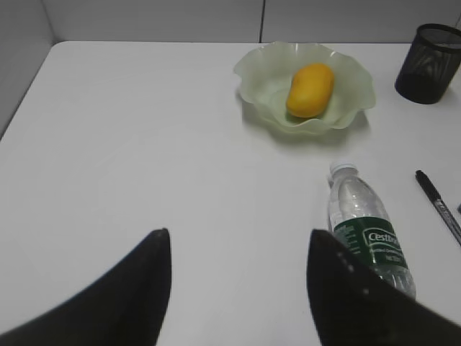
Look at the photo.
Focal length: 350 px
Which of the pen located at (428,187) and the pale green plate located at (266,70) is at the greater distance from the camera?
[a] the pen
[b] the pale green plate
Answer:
b
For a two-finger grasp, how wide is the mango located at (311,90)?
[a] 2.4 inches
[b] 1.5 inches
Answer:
a
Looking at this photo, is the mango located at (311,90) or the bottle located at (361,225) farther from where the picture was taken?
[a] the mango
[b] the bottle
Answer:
a
